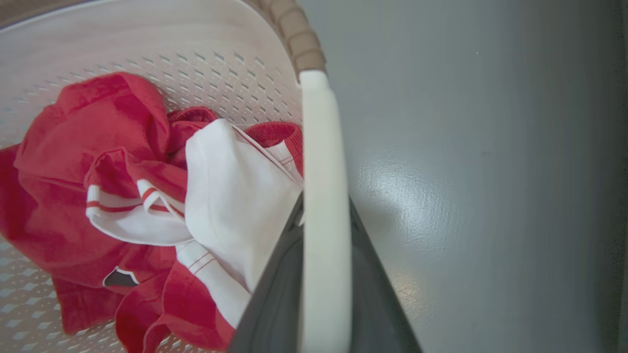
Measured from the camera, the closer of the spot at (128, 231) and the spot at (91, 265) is the spot at (128, 231).
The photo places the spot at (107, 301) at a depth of 19.8 cm.
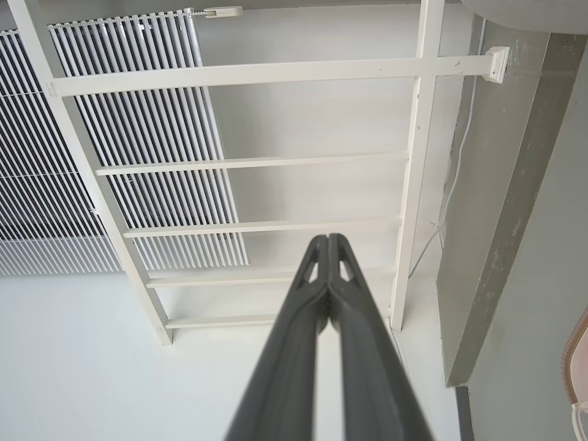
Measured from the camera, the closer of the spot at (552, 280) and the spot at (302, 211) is the spot at (552, 280).
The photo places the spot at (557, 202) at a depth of 56.3 cm.
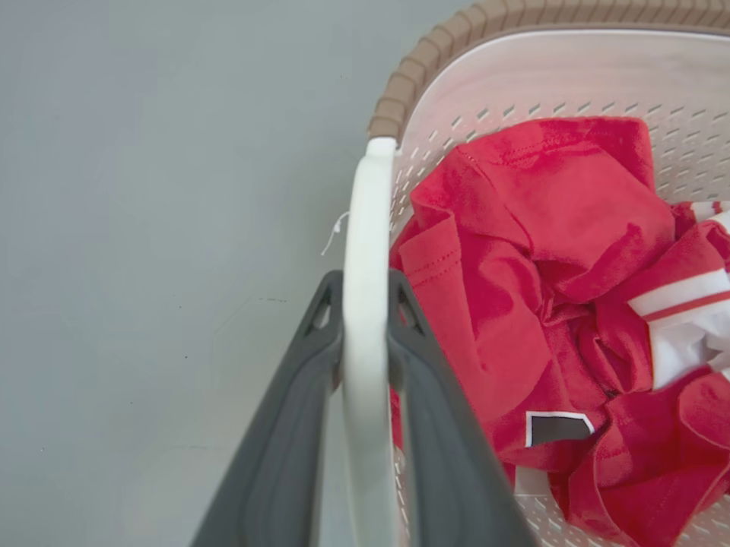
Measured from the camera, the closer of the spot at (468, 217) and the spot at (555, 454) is the spot at (468, 217).
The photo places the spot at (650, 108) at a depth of 16.2 cm.
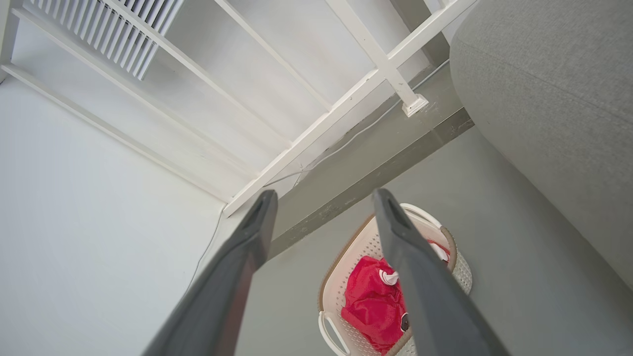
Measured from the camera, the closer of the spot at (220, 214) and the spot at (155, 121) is the spot at (155, 121).
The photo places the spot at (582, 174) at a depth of 21.0 cm.
